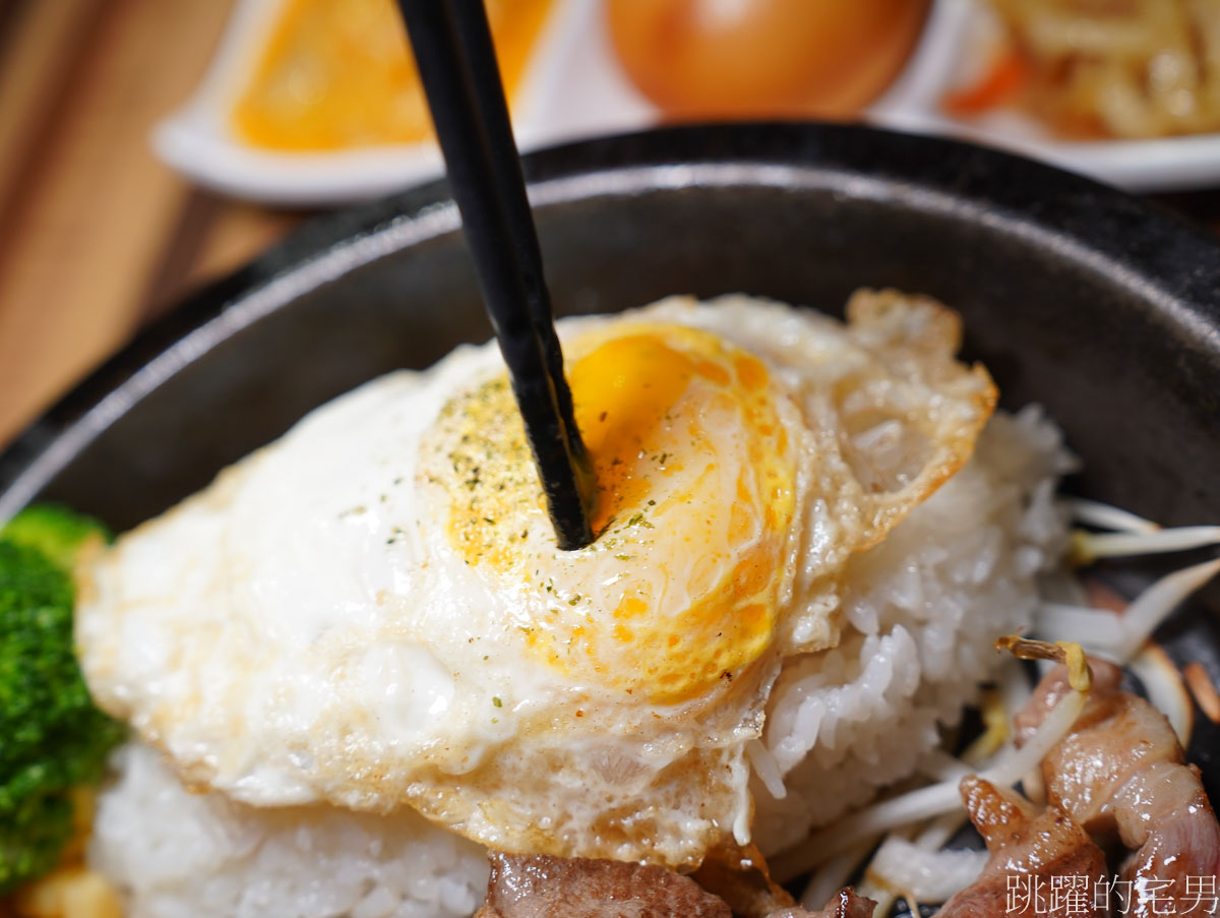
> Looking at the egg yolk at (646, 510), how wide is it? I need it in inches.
About 1.7 inches across.
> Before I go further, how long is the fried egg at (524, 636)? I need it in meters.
It's about 0.106 meters long.
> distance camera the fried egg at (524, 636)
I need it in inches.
I'd say 6.9 inches.
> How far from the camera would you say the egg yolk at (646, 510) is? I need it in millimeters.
Close to 178 millimeters.
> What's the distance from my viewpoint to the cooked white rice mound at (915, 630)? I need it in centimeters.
Depth: 19.4 centimeters.
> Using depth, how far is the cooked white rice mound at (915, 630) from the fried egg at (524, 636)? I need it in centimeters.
Roughly 5.0 centimeters in a straight line.
